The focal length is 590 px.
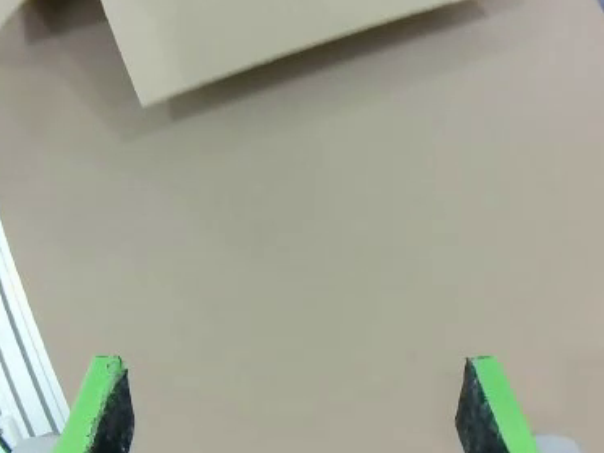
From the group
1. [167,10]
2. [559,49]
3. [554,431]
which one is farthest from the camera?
[559,49]

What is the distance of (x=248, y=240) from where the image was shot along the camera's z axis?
0.47m

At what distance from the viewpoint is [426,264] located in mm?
468

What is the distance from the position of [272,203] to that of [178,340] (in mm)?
134

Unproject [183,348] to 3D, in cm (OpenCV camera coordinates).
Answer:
(-9.4, 9.7, 45.4)

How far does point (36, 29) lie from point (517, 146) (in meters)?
0.45

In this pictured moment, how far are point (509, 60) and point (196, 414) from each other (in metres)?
0.41

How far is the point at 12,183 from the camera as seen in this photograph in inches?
18.51

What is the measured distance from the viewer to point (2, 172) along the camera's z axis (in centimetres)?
47.1

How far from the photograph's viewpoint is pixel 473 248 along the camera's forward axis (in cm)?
47.1

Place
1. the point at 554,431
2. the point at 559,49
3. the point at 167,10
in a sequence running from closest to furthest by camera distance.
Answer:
the point at 167,10 < the point at 554,431 < the point at 559,49

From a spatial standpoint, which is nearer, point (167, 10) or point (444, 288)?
point (167, 10)

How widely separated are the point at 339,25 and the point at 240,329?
244 millimetres

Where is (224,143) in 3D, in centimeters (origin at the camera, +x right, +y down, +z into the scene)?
(-6.4, -6.9, 47.9)

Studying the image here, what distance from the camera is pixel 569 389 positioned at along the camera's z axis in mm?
456

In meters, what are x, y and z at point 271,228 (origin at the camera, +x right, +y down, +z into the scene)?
(-0.025, 0.002, 0.470)

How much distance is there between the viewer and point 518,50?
49.9cm

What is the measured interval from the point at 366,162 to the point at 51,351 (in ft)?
1.00

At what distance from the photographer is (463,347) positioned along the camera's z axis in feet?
1.51

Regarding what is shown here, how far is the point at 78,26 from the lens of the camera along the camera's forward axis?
49.3 cm

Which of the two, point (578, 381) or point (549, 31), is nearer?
point (578, 381)

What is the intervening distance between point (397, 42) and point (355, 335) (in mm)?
254

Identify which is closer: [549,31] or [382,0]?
[382,0]
